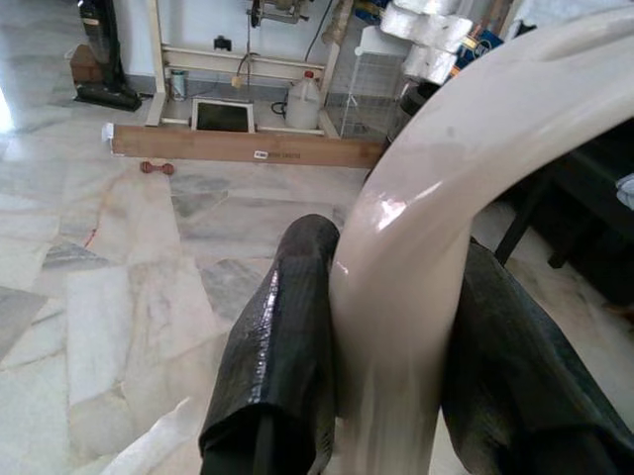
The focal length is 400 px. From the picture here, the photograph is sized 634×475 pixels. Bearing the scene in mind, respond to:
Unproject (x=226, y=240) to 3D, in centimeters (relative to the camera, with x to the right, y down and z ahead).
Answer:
(-26.0, 3.0, 114.2)

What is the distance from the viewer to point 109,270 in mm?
988

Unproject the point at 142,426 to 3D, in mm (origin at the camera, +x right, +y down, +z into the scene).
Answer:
(-323, 361, 730)

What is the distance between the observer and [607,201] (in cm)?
88.3

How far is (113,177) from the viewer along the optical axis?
1.281 m

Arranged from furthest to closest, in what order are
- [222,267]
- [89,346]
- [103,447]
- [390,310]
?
[222,267]
[89,346]
[103,447]
[390,310]

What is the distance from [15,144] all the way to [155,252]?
729mm

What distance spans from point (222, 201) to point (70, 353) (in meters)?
0.617

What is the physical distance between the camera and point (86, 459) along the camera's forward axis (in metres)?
0.676

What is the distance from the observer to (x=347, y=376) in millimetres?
68

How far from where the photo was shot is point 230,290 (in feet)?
3.290

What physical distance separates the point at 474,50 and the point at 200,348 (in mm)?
1166

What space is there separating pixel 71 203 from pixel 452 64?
48.15 inches

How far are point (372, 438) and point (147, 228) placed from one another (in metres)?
1.168

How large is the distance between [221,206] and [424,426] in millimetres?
1237

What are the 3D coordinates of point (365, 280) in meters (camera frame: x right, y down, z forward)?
(0.007, 0.008, 0.061)

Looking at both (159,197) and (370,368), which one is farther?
(159,197)

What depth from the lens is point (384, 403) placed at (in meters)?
0.067

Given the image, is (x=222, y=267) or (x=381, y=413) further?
(x=222, y=267)

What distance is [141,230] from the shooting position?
3.668 feet

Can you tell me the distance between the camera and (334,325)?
0.219 ft

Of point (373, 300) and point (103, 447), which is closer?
point (373, 300)

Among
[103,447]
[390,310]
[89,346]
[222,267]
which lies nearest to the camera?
[390,310]
